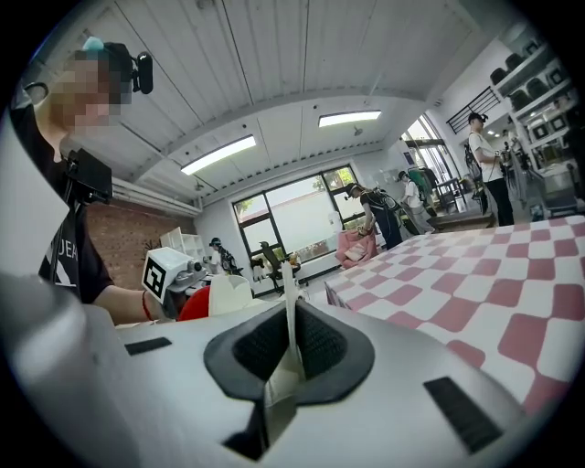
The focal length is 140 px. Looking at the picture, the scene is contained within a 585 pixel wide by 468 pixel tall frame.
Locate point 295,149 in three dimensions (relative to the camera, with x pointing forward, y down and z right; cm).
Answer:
(284.5, -190.3, 1.8)

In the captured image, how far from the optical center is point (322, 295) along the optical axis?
2.30 m

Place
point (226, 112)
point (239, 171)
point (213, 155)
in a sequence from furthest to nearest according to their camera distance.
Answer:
point (239, 171)
point (213, 155)
point (226, 112)

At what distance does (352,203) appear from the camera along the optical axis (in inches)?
146.49

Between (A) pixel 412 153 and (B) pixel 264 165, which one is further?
(A) pixel 412 153

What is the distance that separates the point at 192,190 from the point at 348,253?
3652mm

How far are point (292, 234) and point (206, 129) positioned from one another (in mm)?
2921

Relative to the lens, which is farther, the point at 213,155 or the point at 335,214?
the point at 335,214

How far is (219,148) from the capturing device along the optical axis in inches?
65.38

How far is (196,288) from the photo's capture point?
0.652 feet

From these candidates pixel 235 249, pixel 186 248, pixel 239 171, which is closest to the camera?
pixel 186 248

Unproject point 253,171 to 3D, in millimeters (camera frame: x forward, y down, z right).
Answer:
(3150, -1525, -1012)

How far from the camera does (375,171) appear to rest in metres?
3.46

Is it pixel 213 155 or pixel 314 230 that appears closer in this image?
pixel 213 155

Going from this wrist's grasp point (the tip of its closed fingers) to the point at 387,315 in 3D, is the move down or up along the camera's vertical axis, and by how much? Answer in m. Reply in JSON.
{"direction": "down", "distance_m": 0.124}

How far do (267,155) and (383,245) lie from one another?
11.844 ft

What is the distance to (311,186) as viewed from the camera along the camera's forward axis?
12.316ft

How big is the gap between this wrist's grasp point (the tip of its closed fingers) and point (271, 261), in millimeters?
2864

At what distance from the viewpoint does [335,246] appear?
365.1cm

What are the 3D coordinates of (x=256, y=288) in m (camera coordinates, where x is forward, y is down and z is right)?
(3.386, 1.434, -1.002)

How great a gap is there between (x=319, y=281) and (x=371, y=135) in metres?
4.03

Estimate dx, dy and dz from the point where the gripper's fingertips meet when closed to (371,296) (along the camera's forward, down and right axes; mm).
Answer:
(232, 124, 221)

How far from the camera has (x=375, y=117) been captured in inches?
71.56

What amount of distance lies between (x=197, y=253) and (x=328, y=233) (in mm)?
3335

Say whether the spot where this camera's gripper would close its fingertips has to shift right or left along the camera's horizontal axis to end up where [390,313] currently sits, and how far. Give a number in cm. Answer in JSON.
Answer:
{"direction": "right", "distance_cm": 21.4}

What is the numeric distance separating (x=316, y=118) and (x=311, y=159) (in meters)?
1.32

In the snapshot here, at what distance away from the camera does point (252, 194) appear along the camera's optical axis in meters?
3.67
